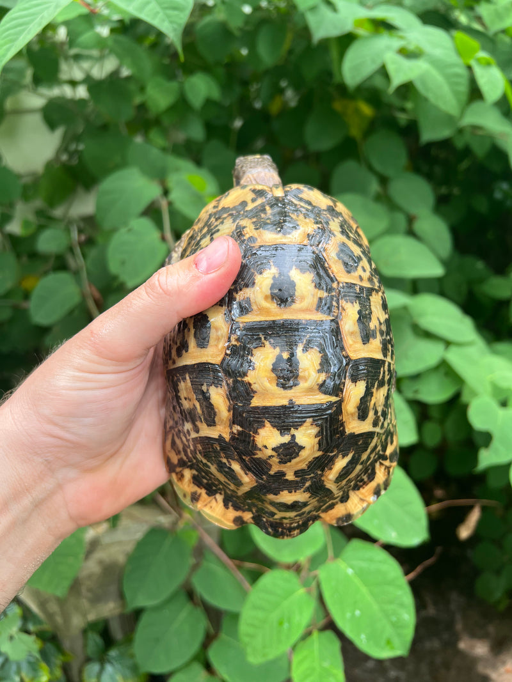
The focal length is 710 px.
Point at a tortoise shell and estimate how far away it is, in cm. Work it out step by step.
Position in the image: (281, 366)
Edge pixels: (273, 164), (278, 535)
Span in pixels = √((278 - 273)² + (535 - 164)²) = 371 px
True span ≈ 16.1 cm
Depth = focal length · true span / span in pixels = 710 · 16.1 / 371 = 30.8 cm
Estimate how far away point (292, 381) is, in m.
0.29
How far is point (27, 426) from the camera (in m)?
0.33
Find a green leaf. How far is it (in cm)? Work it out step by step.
Position in the image: (370, 599)
Edge pixels: (345, 549), (399, 655)
Span in pixels = √((399 - 345)² + (655 - 549)²) = 119 px
True span ≈ 5.6 cm
Depth = focal length · true span / span in pixels = 710 · 5.6 / 119 = 33.4 cm
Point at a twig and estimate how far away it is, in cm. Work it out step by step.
Position in the image: (207, 542)
Edge pixels: (156, 492), (251, 588)
Span in pixels = √((251 - 156)² + (588 - 492)²) = 135 px
True span ≈ 7.7 cm
Depth = focal length · true span / span in pixels = 710 · 7.7 / 135 = 40.5 cm
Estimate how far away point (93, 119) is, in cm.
47.7
